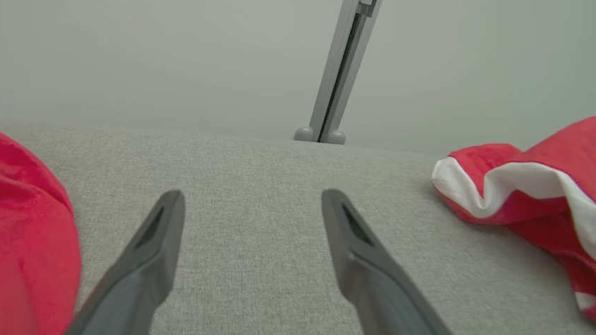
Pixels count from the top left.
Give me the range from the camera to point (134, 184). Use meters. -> 0.252 meters
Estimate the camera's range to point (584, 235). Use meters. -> 0.234 meters
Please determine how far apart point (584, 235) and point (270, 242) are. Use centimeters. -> 20.2 centimeters
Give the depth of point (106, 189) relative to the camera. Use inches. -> 9.4 inches
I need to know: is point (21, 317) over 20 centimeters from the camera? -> no
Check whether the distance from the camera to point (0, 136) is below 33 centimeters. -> yes
